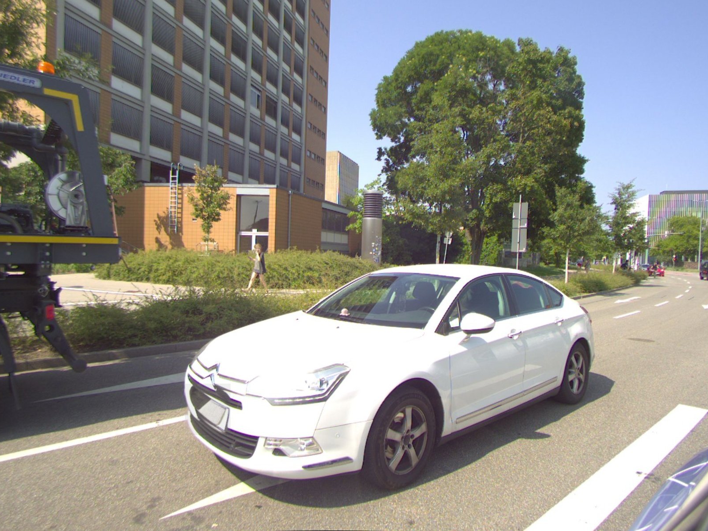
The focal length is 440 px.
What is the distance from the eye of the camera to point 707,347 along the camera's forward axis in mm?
8320

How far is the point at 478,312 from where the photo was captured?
13.6ft

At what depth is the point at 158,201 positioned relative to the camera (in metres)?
26.4

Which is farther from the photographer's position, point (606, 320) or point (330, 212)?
point (330, 212)

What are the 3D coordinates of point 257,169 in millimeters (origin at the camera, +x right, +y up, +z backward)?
(-10268, 9767, -46000)

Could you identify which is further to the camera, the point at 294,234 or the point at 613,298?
the point at 294,234

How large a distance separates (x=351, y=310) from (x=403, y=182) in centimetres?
1002

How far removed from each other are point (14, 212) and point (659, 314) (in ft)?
51.5

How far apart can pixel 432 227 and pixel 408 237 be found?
32.3m

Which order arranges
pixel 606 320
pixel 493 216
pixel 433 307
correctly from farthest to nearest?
pixel 493 216, pixel 606 320, pixel 433 307

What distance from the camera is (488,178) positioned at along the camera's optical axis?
31.4 m

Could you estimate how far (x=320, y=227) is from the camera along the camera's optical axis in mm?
30607

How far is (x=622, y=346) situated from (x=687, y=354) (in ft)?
2.96

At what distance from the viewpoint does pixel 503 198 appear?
29726 millimetres

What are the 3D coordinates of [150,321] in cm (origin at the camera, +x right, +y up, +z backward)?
(-340, -90, -714)

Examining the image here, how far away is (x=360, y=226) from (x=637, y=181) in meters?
19.7

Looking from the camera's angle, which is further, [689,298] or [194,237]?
[194,237]

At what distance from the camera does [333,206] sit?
107 feet

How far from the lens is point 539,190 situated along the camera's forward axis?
2925cm

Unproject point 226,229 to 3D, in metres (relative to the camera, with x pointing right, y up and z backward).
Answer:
(-7.53, 2.02, -25.54)

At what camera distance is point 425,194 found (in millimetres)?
13183

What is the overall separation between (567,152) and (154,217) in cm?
2720

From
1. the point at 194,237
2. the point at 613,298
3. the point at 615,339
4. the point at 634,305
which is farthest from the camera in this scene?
the point at 194,237
